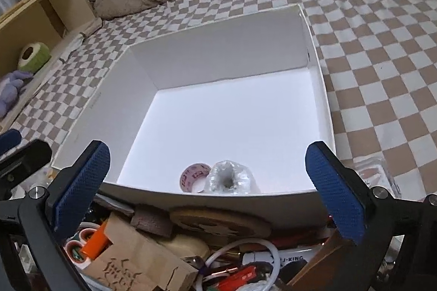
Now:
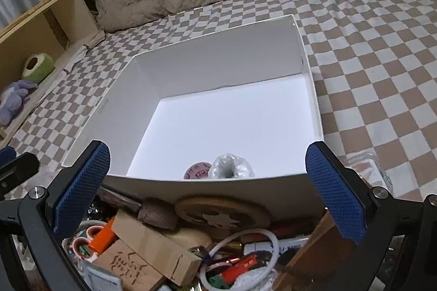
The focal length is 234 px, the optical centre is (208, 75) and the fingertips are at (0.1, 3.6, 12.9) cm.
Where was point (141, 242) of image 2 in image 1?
[134, 250]
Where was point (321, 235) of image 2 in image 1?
[326, 255]
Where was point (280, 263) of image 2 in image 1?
[281, 278]
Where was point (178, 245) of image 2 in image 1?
[173, 255]
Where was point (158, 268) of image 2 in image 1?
[153, 277]
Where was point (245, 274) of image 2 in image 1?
[243, 288]
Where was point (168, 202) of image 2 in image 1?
[162, 209]
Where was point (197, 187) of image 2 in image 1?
[194, 200]
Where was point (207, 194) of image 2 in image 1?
[204, 206]
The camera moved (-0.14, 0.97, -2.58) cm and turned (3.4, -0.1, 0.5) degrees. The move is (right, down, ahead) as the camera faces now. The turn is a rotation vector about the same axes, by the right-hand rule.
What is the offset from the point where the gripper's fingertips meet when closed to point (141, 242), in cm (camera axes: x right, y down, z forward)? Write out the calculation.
In image 1: (134, 250)
Lens distortion: too large to triangulate
Estimated depth ≈ 19.1 cm
Right of the camera ≈ -7.0 cm
Down from the camera ≈ 17.6 cm
From the fingertips = (right, down, depth) - fingertips = (-7.0, 17.6, 19.1) - (0.1, 3.6, 12.9) = (-7.1, 14.0, 6.2) cm
Is that point where the fingertips would close? no
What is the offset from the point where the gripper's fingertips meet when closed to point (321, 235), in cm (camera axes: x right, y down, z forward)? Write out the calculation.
In image 1: (326, 255)
Lens distortion: too large to triangulate
Estimated depth ≈ 12.1 cm
Right of the camera ≈ 7.9 cm
Down from the camera ≈ 11.3 cm
From the fingertips = (right, down, depth) - fingertips = (7.9, 11.3, 12.1) - (0.1, 3.6, 12.9) = (7.8, 7.7, -0.8) cm
Is that point where the fingertips would close? no
